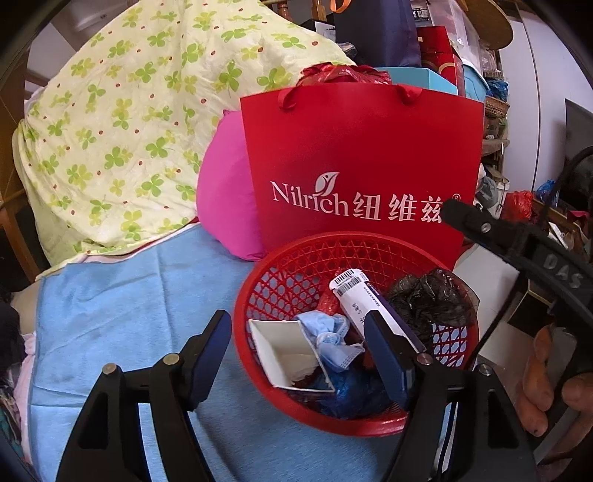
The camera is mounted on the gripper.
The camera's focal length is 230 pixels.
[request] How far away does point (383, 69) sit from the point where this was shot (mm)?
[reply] approx. 415 mm
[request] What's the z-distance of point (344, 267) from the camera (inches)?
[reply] approx. 12.0 in
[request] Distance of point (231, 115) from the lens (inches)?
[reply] approx. 21.5 in
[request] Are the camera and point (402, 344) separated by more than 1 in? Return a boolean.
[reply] true
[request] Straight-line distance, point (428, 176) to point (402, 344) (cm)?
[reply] approx. 22.0 cm
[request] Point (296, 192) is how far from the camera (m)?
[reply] approx. 0.309 m
